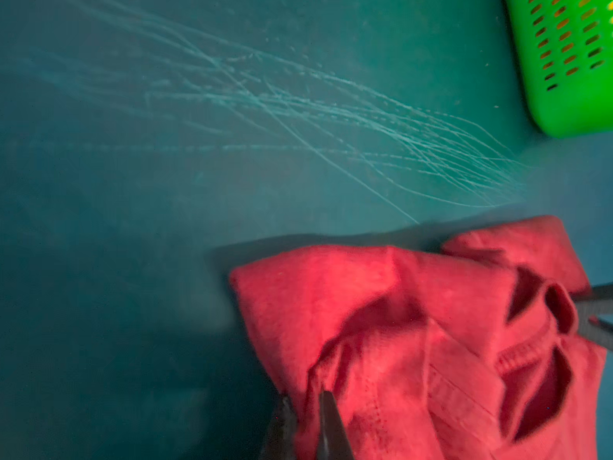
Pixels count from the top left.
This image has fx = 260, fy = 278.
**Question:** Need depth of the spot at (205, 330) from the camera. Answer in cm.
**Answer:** Depth: 8.8 centimetres.

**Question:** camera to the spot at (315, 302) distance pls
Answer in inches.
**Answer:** I'd say 3.7 inches.

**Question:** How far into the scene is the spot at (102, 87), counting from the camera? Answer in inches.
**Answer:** Looks like 3.1 inches.

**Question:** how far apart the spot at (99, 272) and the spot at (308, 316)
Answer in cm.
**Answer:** I get 6.4 centimetres.

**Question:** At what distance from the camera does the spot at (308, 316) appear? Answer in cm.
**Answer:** 9.1 centimetres.

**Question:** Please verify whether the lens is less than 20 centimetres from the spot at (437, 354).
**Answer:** Yes

